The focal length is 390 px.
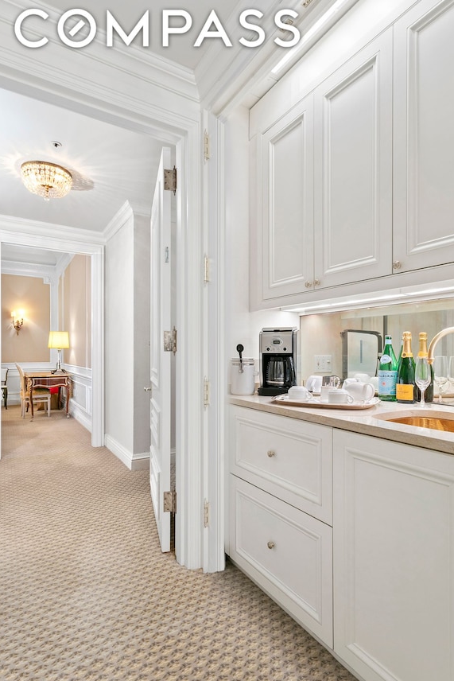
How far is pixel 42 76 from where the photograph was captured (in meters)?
1.62

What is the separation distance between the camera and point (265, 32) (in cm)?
155

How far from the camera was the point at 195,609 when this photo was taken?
5.38ft

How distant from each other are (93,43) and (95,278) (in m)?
3.18

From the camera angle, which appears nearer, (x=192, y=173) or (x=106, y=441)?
(x=192, y=173)

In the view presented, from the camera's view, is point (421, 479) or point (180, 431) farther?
point (180, 431)

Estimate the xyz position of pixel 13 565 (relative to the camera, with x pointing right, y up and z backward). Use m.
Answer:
(-1.12, -1.18, -2.02)

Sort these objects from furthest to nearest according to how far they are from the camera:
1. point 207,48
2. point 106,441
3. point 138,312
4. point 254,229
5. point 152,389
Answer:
point 106,441 > point 138,312 > point 152,389 > point 254,229 > point 207,48

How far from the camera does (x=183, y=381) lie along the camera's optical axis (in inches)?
78.1

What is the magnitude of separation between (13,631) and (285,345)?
1684mm

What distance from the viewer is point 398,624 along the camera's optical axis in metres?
1.07

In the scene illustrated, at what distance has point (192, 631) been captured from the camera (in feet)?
4.93

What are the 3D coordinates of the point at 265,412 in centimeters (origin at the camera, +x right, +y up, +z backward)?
(17, -31, -168)

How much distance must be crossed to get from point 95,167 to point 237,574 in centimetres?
300

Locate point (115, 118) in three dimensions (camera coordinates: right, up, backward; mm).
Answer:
(-512, 1022, -1857)

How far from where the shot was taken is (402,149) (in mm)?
1333

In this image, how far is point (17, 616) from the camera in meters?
1.61

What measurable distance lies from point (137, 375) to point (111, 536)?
167 centimetres

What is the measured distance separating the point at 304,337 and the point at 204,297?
0.68 metres

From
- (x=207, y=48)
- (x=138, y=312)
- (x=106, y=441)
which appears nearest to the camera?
(x=207, y=48)

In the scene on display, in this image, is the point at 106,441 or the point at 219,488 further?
the point at 106,441

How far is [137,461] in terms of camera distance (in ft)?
12.2

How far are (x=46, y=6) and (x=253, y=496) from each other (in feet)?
7.18
